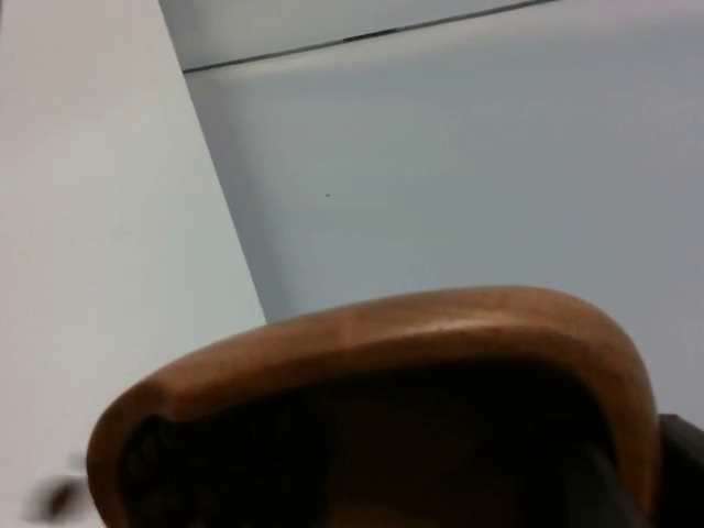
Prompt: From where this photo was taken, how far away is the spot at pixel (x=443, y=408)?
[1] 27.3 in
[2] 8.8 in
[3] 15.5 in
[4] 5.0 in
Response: 4

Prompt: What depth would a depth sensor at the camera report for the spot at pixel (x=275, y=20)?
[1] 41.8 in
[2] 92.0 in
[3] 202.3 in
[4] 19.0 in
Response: 4

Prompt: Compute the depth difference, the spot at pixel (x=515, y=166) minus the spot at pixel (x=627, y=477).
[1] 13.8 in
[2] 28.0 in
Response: 1

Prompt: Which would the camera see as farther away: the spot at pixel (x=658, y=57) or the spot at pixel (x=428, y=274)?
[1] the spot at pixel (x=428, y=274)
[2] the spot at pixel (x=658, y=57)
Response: 1

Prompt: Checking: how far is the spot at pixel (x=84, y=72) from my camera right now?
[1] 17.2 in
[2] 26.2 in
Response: 1

